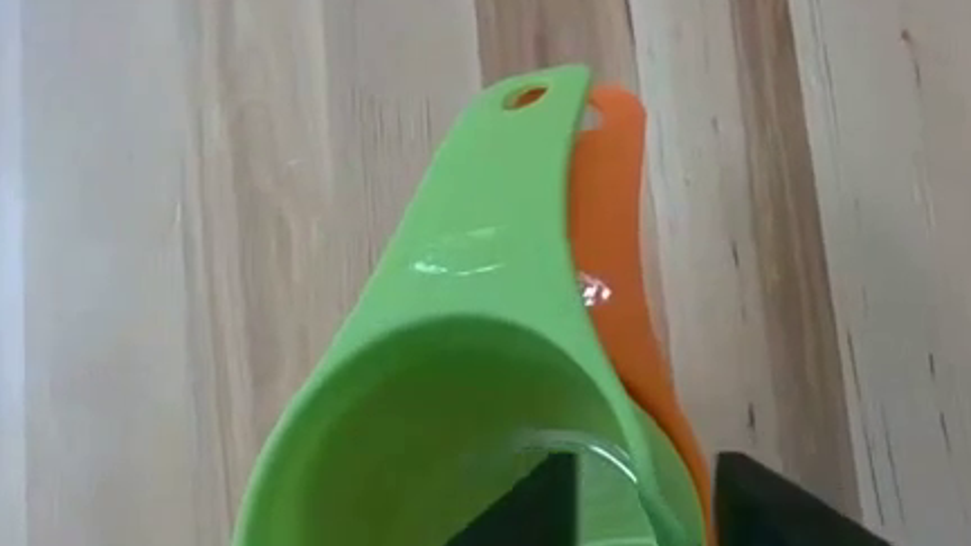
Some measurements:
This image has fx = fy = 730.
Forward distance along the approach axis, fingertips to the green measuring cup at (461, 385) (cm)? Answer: 2.3
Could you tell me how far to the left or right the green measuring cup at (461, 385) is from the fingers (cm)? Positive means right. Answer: -3.3
